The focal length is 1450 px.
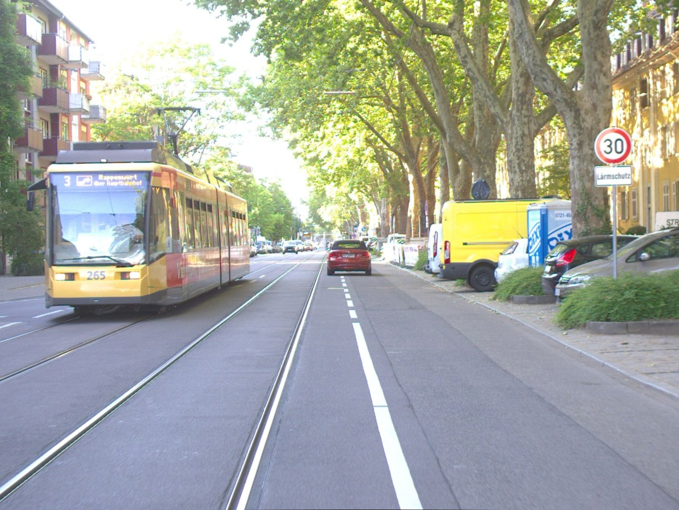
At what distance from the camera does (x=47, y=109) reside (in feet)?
261

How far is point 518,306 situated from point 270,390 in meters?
17.0

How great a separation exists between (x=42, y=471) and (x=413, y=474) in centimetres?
245

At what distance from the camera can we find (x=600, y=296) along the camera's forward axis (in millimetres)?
22981

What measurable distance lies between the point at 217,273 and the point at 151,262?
7368 mm

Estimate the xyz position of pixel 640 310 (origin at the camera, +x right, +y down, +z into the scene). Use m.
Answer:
(4.58, 0.83, 22.05)

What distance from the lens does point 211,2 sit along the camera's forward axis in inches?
1710

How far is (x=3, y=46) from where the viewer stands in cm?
6772

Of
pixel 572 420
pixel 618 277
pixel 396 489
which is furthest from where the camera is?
pixel 618 277

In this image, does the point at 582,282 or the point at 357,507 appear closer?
the point at 357,507

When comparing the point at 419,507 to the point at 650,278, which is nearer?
the point at 419,507

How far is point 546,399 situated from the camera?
13.9 m

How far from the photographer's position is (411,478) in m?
8.98

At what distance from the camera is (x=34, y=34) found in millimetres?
72556

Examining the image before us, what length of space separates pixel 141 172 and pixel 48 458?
18010mm

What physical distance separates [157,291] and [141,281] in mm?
357

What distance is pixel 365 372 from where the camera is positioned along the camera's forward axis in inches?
640

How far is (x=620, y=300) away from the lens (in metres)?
22.2

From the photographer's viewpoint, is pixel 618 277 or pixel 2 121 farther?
pixel 2 121

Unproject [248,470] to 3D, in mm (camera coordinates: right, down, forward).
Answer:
(-592, 1393, 9508)

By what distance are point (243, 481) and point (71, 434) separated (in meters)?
2.69

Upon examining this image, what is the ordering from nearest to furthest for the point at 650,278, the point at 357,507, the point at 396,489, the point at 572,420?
the point at 357,507 < the point at 396,489 < the point at 572,420 < the point at 650,278

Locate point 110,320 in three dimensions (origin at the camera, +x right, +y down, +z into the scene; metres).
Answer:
(-4.35, 1.23, 27.69)
